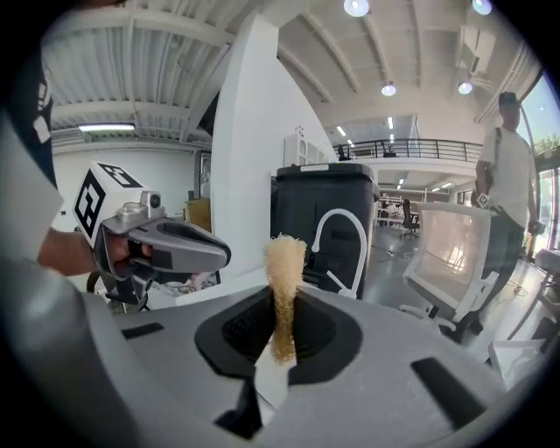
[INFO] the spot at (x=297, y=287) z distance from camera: 0.09m
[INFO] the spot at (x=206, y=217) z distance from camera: 1.48m
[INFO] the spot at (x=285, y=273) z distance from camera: 0.09m
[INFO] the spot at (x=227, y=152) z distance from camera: 0.52m
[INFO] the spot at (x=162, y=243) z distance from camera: 0.09m
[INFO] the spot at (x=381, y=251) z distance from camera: 2.38m
